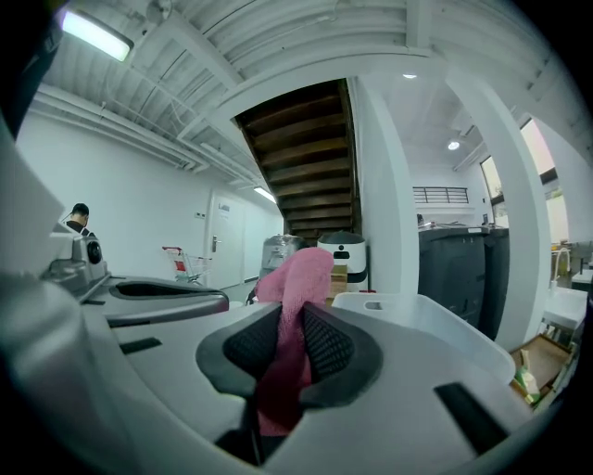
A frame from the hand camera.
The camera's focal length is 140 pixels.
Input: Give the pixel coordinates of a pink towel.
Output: [297, 276]
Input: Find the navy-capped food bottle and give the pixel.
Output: Not in the image
